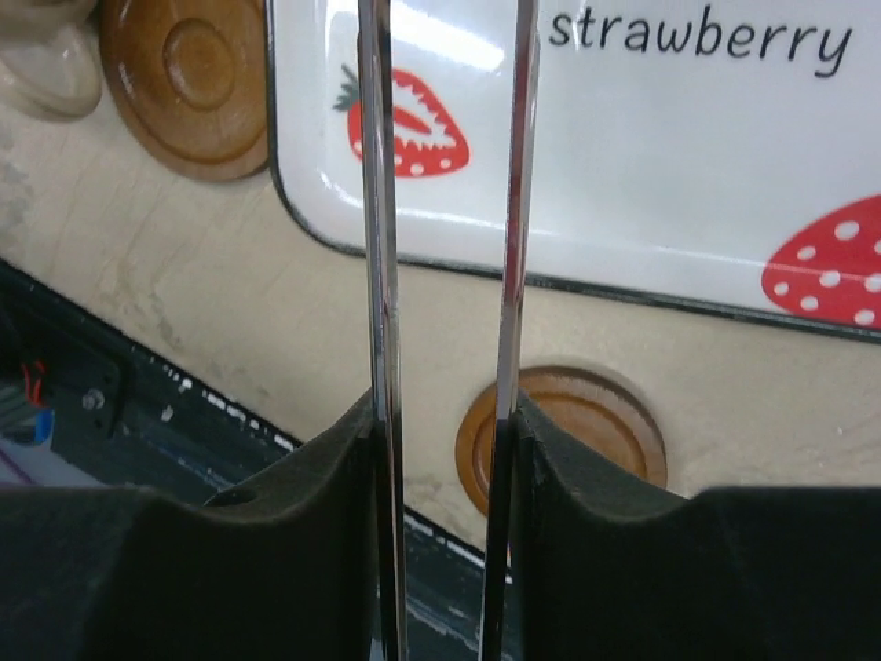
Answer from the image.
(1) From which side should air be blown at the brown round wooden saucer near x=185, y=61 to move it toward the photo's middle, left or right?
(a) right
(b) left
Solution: b
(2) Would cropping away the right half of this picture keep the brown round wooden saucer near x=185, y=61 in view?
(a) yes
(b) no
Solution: a
